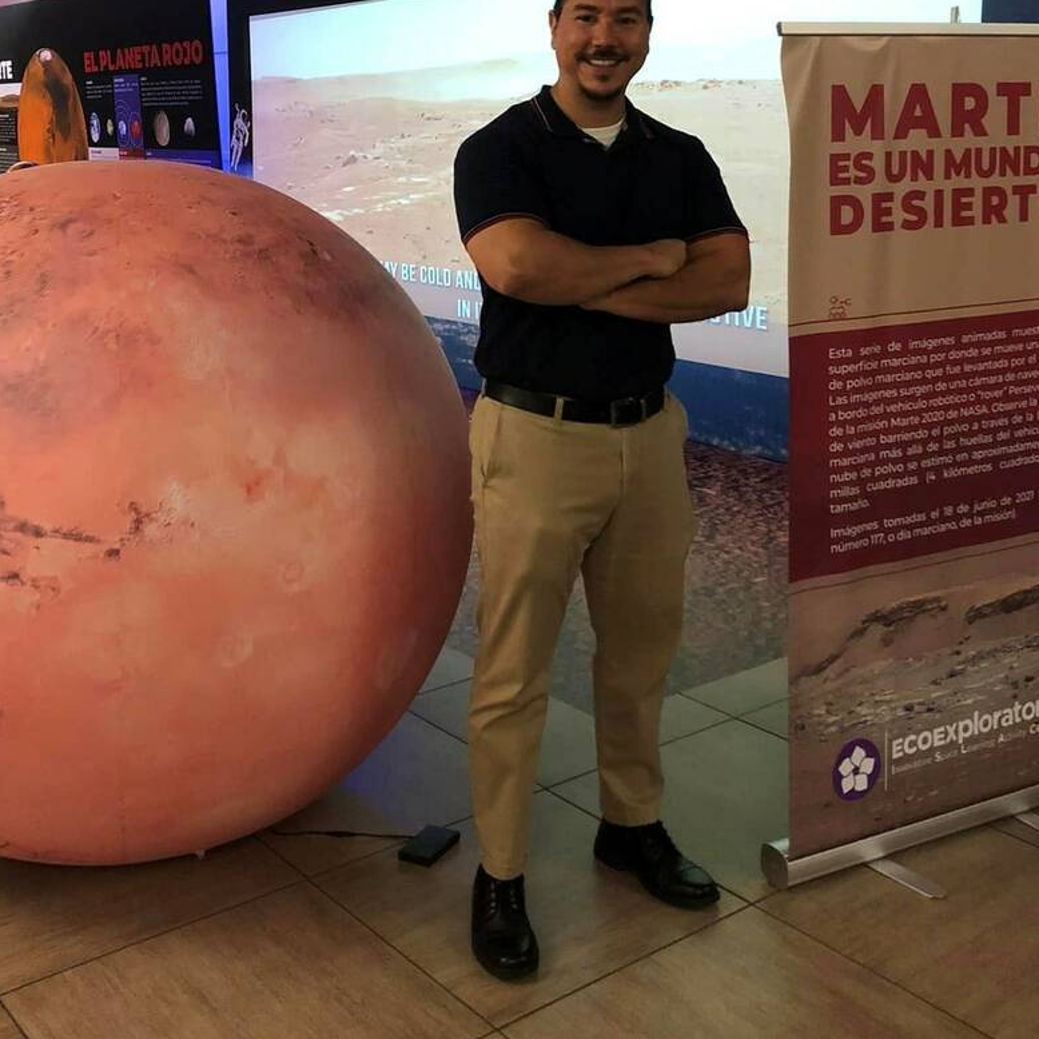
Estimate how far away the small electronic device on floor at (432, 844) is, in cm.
285.7
